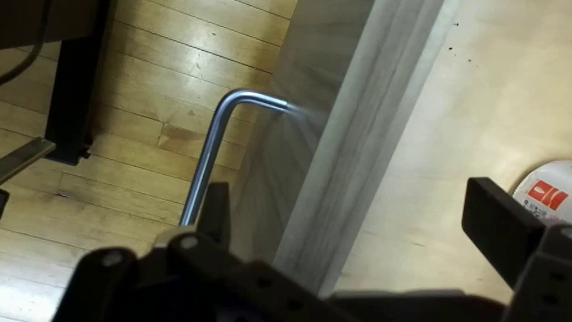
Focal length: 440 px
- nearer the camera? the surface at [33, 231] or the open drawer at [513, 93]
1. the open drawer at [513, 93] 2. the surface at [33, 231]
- 1
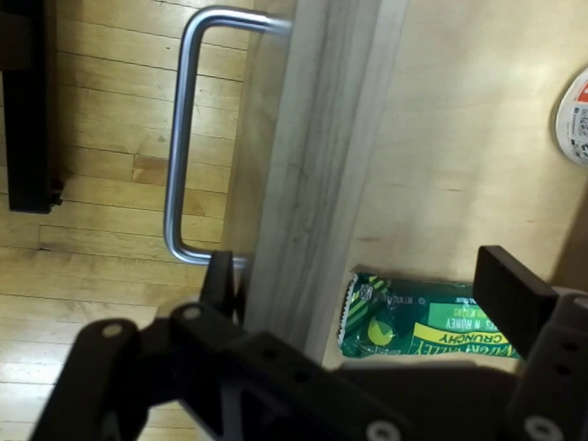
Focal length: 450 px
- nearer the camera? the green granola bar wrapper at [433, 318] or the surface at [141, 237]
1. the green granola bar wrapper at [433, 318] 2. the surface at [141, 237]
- 1
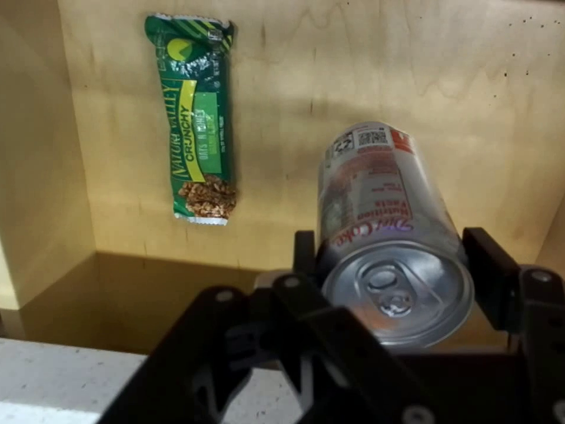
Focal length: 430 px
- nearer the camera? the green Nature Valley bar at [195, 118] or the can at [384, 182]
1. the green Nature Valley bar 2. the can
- 2
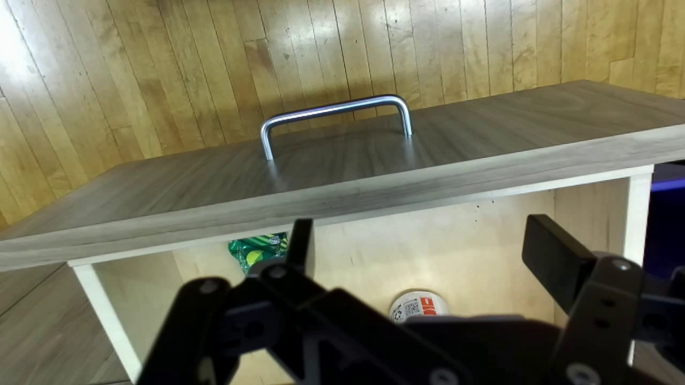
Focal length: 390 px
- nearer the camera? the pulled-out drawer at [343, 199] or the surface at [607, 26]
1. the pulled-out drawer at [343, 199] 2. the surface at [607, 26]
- 1
